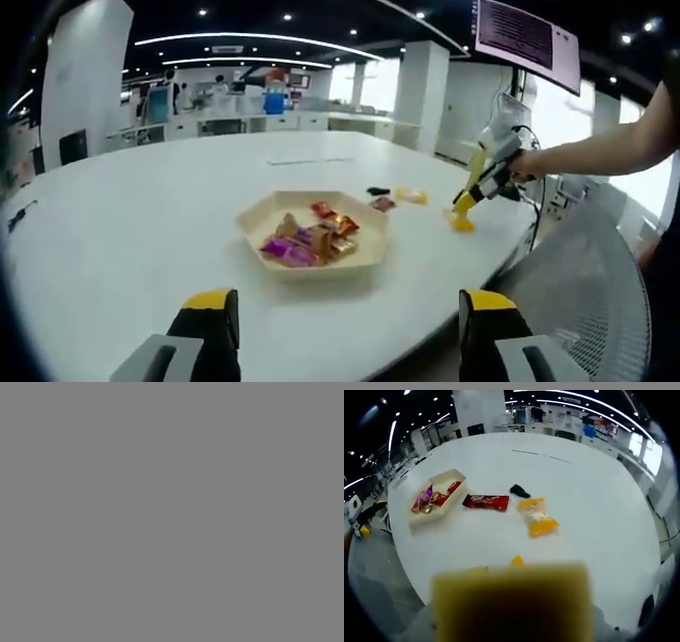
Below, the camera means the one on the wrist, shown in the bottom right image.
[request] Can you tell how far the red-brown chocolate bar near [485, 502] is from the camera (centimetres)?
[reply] That's 21.5 cm.
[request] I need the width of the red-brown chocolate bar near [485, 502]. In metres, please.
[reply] 0.028 m
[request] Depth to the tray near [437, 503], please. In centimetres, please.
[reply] It's roughly 23.0 cm from the lens.
